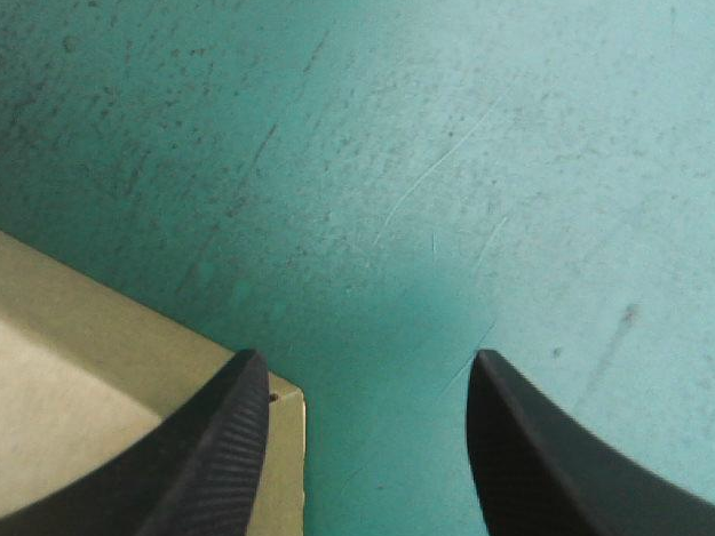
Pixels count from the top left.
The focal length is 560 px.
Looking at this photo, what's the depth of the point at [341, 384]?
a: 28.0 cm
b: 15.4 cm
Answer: a
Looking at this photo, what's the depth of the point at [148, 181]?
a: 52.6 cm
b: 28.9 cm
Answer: b
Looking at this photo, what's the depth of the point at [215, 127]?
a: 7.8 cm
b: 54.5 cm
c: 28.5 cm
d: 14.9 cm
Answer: c
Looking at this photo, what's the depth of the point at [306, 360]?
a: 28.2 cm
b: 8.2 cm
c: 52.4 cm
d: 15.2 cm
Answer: a
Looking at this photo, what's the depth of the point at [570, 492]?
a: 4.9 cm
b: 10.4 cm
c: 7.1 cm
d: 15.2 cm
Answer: c
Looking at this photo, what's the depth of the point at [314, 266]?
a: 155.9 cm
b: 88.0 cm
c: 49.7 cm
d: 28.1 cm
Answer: d
